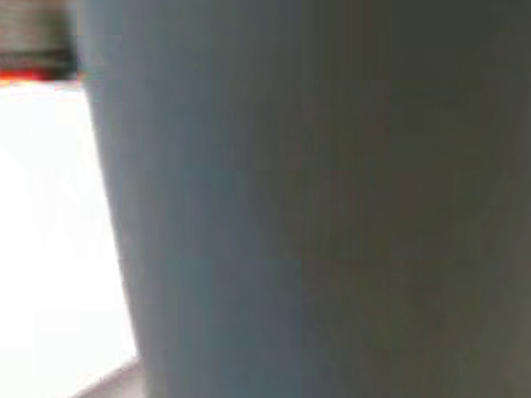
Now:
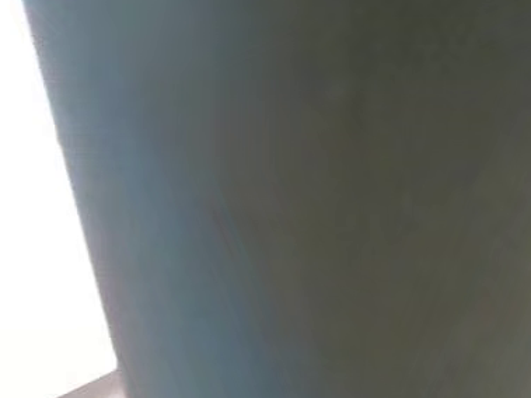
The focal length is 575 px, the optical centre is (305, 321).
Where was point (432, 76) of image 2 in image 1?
out of view
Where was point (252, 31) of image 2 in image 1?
out of view
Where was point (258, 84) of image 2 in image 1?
out of view
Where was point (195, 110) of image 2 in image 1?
out of view
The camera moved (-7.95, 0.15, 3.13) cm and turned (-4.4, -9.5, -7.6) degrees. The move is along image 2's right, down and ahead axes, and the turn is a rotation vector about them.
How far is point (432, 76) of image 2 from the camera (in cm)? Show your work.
In image 1: out of view, so can't triangulate
Depth by eye ≈ 3.5 cm
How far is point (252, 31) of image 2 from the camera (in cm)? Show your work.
In image 1: out of view, so can't triangulate
Depth by eye ≈ 3.5 cm
